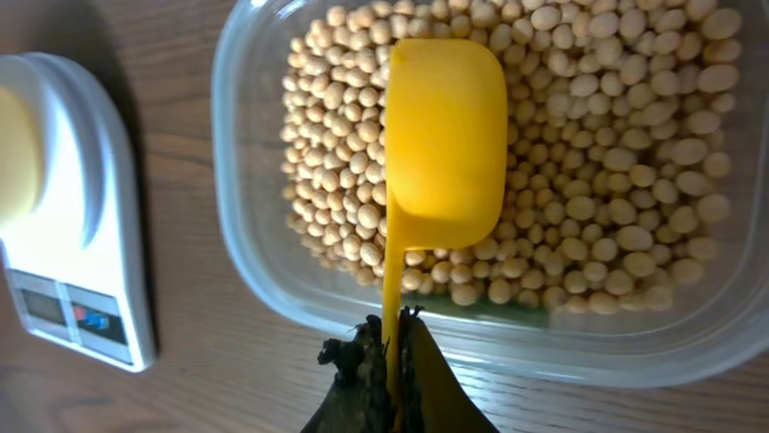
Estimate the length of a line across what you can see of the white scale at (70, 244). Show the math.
Physical size ~ 21.8 cm
Edges: (50, 56), (83, 352)
Size in the image = sqrt((83 - 50)**2 + (352 - 56)**2) = 298 px
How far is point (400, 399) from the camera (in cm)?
6.8
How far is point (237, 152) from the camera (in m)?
0.137
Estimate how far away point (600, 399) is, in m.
0.165
